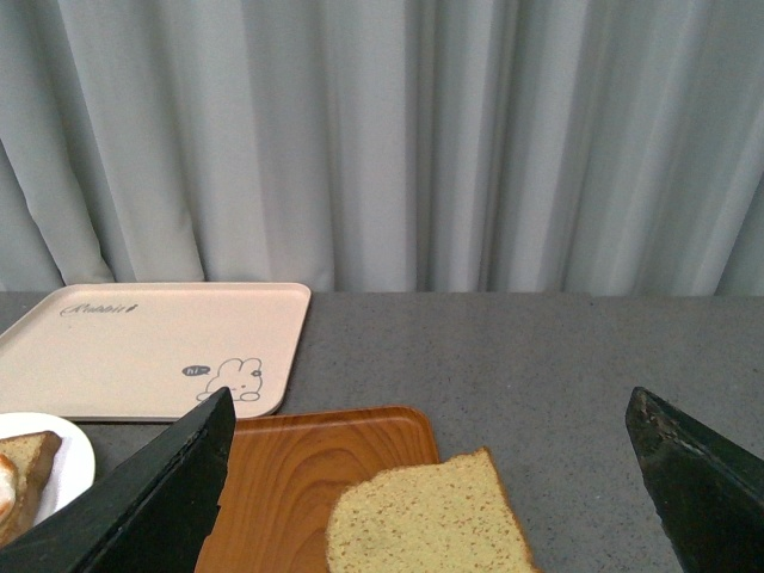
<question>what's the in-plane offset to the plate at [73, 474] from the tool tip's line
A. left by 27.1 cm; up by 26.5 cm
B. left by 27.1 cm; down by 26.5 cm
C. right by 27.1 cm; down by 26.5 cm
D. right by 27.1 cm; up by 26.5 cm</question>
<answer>B</answer>
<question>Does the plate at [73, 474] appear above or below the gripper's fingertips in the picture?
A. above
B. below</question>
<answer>B</answer>
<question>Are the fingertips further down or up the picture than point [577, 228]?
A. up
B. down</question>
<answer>B</answer>
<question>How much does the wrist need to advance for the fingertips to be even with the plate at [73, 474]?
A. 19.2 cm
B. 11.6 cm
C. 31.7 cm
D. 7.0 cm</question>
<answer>A</answer>
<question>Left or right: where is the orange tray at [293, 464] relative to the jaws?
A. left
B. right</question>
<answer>A</answer>
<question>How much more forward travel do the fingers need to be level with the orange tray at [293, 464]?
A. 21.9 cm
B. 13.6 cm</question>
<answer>A</answer>
